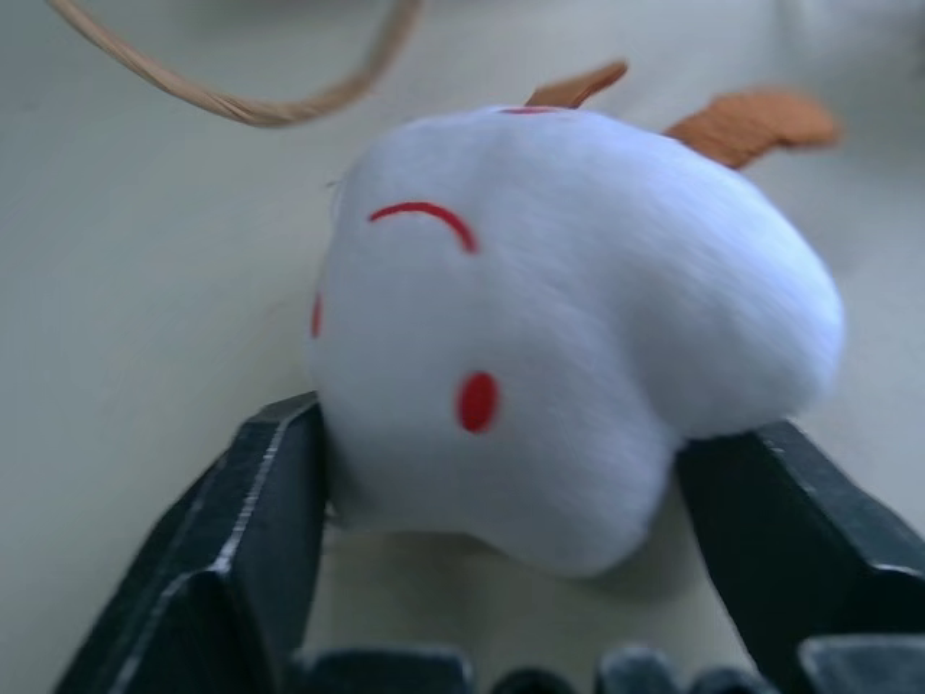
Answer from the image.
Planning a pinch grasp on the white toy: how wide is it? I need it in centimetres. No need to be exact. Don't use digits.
Seven centimetres.
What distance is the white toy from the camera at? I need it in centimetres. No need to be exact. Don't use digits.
Seven centimetres.
